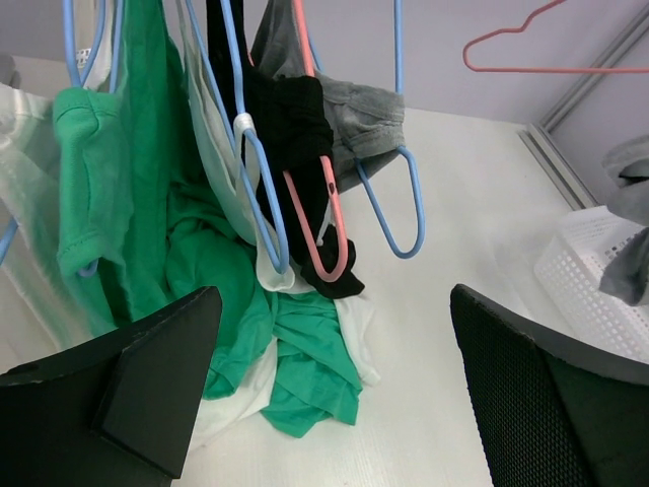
The grey garment @ (363,114), when compared with the green garment @ (152,159) in the photo, sits on the right.
Moving the green garment @ (152,159) over to the black garment @ (285,107) requires a horizontal shift in the frame to the right.
Pushing the black garment @ (285,107) to the green garment @ (152,159) moves it, in depth from the camera, farther
the depth move for the green garment @ (152,159) to reach the grey garment @ (363,114), relative to the camera, is closer
